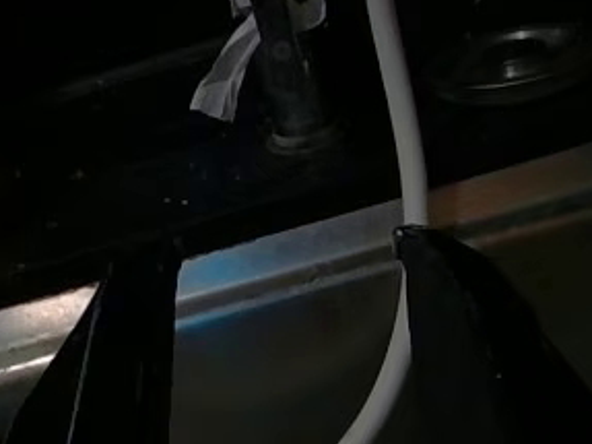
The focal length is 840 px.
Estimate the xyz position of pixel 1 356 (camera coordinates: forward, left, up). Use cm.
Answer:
(36.9, 13.1, -5.9)

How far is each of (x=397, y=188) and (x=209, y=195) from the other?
3.48 inches

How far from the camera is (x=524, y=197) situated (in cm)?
36.1

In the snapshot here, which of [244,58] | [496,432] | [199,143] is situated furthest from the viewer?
[199,143]

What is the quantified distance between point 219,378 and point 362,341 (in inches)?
2.53

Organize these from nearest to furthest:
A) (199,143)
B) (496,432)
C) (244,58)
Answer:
(496,432), (244,58), (199,143)

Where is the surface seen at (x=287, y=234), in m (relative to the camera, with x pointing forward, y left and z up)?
(0.371, 0.004, -0.004)

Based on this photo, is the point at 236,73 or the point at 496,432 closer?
the point at 496,432

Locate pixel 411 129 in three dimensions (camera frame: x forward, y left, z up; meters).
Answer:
(0.342, -0.046, 0.038)

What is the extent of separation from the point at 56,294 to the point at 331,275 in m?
0.124

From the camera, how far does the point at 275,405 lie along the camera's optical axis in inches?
15.03

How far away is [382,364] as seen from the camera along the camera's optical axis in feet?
1.238

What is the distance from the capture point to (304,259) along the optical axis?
36.6 cm

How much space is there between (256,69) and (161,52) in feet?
0.315

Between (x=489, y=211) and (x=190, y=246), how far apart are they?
0.130 m

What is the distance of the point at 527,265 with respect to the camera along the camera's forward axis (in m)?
0.360

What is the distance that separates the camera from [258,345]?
37.0cm

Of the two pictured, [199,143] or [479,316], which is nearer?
[479,316]

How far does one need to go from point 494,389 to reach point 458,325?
0.011 meters

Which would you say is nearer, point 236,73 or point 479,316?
point 479,316

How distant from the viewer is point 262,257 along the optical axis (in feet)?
1.213

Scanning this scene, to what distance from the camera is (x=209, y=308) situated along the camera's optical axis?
1.200 ft

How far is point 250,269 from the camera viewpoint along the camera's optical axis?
369 mm
